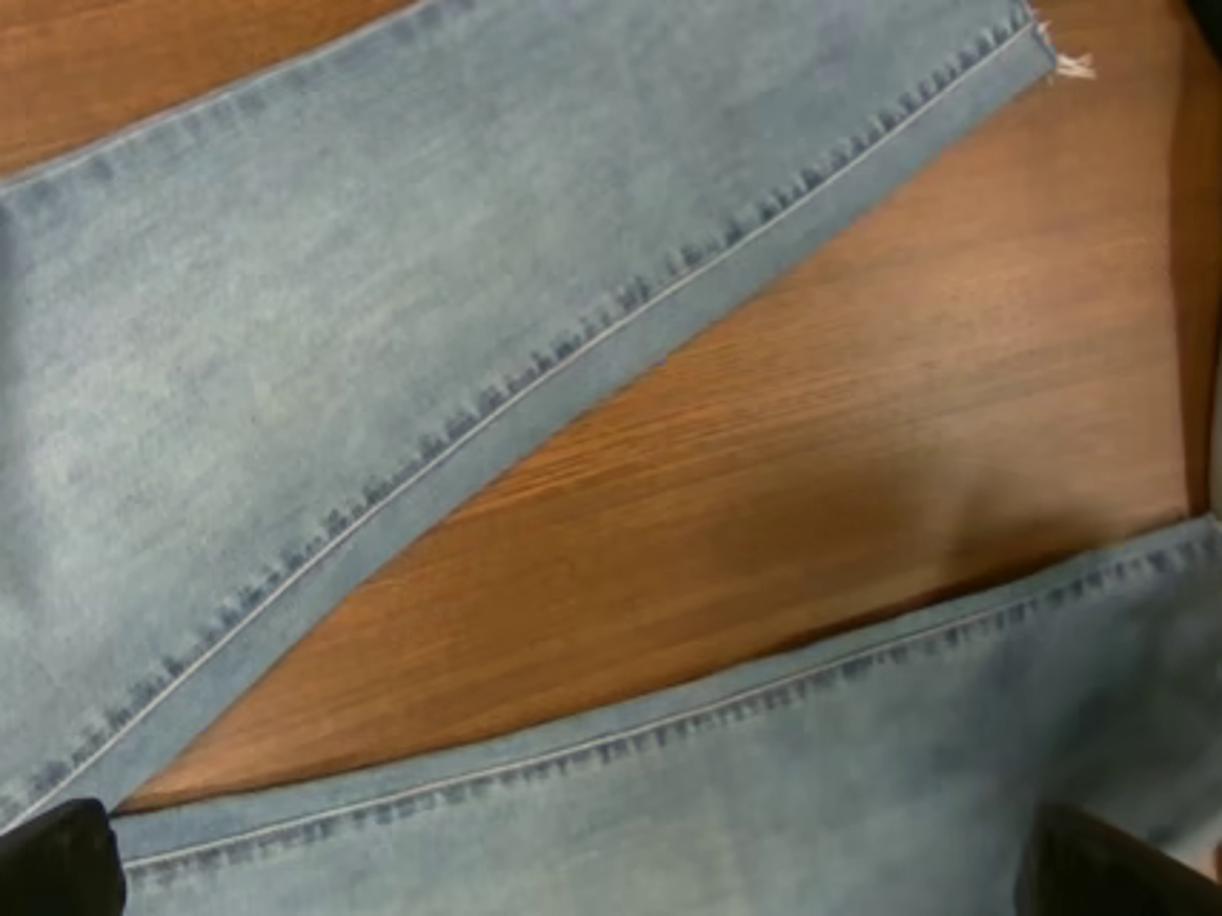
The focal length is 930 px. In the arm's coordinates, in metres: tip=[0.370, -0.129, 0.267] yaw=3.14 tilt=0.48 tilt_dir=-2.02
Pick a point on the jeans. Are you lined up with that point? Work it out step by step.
Jeans: at (75, 425)
Going straight down, the gripper lands at: (421, 582)
Gap right in the picture ~ -0.125 m
Gap up in the picture ~ 0.059 m
Picture right, in the arm's axes = (cos(yaw), sin(yaw)) = (cos(3.14), sin(3.14)) = (-1.000, 0.002)
Picture up, in the arm's axes = (-sin(yaw), cos(yaw)) = (-0.002, -1.000)
Move = gap right * picture right + gap up * picture up = -0.125 * (-1.000, 0.002) + 0.059 * (-0.002, -1.000) = (0.125, -0.059) m
New position = tip + move = (0.370, -0.129) + (0.125, -0.059) = (0.495, -0.188) m
Length of the move = sqrt(0.125**2 + (-0.059)**2) = 0.138 m
Lined up (within 0.02 m)? 0.138 >= 0.02, so no
